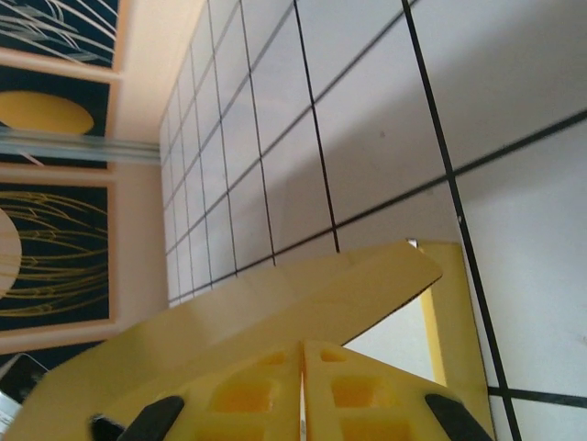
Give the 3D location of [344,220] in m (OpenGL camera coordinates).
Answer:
(0.035, 0.002, -0.251)

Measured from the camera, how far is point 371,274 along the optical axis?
0.134 meters

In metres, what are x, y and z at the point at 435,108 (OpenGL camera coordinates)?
(0.073, 0.059, -0.186)

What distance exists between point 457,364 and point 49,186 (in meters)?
0.904

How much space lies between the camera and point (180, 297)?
67.4 centimetres

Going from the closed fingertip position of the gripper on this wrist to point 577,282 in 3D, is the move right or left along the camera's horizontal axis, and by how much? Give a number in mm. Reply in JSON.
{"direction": "right", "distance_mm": 102}

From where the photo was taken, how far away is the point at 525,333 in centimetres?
14.8

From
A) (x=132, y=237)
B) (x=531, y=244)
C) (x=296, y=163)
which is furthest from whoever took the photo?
(x=132, y=237)

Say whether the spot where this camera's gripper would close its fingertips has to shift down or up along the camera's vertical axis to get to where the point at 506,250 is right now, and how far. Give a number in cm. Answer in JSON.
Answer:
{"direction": "up", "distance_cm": 2.3}

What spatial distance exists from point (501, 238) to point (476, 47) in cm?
8.8

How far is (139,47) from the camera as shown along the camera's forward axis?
596mm

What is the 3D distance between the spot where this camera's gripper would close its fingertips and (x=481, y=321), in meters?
0.111

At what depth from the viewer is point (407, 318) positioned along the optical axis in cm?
20.2

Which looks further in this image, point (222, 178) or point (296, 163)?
point (222, 178)

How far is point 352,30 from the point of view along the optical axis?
0.793 feet

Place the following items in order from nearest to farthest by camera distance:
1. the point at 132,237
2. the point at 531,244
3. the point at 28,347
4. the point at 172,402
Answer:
the point at 172,402
the point at 531,244
the point at 28,347
the point at 132,237

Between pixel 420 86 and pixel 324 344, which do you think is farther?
pixel 420 86

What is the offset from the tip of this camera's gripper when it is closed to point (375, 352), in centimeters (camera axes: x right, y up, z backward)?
(4.9, -4.5, -13.1)

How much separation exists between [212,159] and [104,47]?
29.1 centimetres

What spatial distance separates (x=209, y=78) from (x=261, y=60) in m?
0.179

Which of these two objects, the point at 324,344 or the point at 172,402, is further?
the point at 324,344

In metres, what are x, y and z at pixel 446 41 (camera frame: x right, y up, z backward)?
(0.076, 0.091, -0.180)

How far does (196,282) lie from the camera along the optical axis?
57.9 cm

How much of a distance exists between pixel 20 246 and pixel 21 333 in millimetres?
176

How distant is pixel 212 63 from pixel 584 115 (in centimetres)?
46.8

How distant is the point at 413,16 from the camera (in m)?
0.197

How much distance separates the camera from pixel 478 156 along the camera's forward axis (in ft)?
0.543
